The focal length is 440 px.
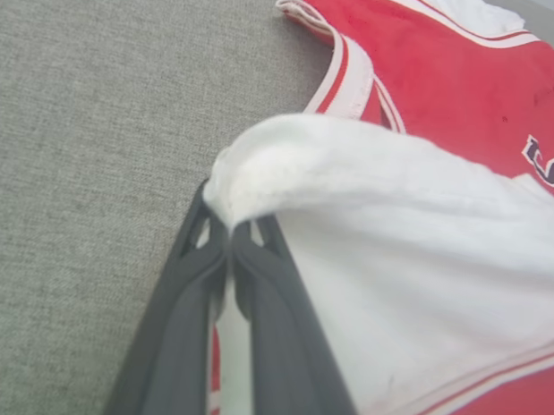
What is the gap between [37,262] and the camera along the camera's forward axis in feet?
0.48

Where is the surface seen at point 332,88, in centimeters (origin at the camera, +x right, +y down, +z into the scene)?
(2.4, -5.3, 19.3)

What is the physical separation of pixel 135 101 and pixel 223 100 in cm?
4.1

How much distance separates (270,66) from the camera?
226 mm

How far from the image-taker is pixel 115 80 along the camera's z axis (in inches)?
7.36

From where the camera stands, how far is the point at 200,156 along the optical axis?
0.19 metres

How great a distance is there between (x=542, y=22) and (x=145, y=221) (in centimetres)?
39.5

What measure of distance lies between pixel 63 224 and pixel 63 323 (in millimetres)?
34

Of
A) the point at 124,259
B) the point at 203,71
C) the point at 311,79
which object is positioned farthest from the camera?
the point at 311,79

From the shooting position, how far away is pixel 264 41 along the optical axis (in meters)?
0.23

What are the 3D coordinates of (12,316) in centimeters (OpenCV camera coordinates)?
(-8.3, 3.5, 13.7)

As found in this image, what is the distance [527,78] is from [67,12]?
27.4 centimetres

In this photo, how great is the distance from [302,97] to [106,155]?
0.10 m

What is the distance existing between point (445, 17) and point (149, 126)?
222mm

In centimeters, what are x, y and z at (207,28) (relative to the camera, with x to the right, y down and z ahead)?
(-3.7, -9.5, 22.4)

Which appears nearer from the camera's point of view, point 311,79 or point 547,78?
point 311,79

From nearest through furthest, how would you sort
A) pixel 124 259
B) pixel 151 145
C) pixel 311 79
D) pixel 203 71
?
pixel 124 259 < pixel 151 145 < pixel 203 71 < pixel 311 79

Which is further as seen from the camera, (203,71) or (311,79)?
(311,79)

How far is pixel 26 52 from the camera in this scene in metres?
0.18

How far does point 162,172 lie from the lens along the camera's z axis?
17.6 cm

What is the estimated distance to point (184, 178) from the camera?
17.9 cm

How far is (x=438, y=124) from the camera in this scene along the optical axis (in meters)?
0.24
